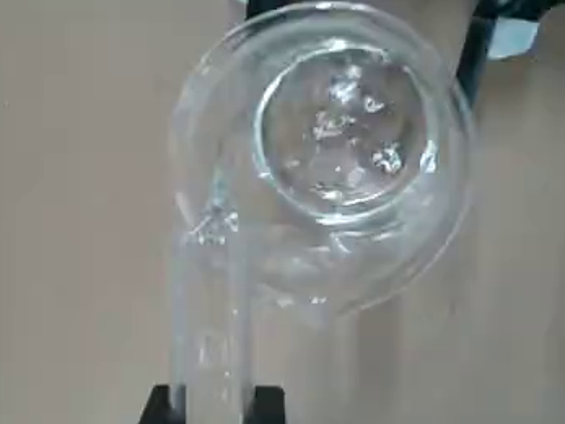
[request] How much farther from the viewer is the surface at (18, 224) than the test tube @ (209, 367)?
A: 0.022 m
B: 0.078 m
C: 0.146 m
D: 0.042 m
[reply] C
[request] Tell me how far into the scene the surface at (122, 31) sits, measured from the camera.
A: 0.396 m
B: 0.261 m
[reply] B
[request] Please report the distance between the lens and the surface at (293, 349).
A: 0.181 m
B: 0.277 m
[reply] B
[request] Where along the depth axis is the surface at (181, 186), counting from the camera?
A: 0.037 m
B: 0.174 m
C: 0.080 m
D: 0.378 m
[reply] B
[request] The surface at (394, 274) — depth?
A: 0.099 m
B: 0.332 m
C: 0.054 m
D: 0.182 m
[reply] D
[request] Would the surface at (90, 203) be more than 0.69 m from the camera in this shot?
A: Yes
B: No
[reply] B
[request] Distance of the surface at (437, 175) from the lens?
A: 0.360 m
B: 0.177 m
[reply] B
